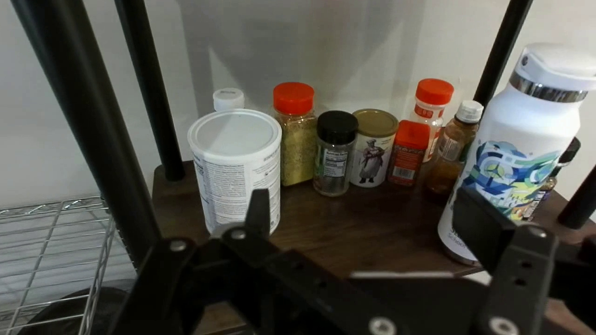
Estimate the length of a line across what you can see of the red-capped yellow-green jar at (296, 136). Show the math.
True size ≈ 15.0 cm
Opposite edges: (292, 82), (300, 182)
Size in pixels = sqrt((300 - 292)^2 + (182 - 82)^2) = 100 px
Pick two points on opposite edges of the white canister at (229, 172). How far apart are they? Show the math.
True size ≈ 9.3 cm
Opposite edges: (196, 174), (279, 170)
Size in pixels = sqrt((279 - 196)^2 + (174 - 170)^2) = 83 px
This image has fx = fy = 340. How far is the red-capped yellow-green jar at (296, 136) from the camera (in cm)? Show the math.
Depth = focal length * true size / size in pixels = 340 * 15.0 / 100 = 51.0 cm
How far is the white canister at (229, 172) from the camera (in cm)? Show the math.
Depth = focal length * true size / size in pixels = 340 * 9.3 / 83 = 38.1 cm
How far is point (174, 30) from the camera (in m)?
0.54
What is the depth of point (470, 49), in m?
0.70
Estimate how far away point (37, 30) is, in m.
0.17
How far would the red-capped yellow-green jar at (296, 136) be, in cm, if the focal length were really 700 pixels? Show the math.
Depth = focal length * true size / size in pixels = 700 * 15.0 / 100 = 105.0 cm
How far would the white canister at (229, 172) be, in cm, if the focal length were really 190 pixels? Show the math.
Depth = focal length * true size / size in pixels = 190 * 9.3 / 83 = 21.3 cm
